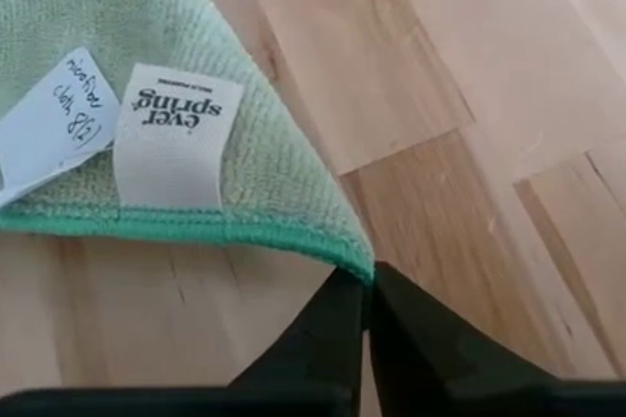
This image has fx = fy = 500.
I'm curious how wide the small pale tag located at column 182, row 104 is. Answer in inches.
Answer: I'd say 1.1 inches.
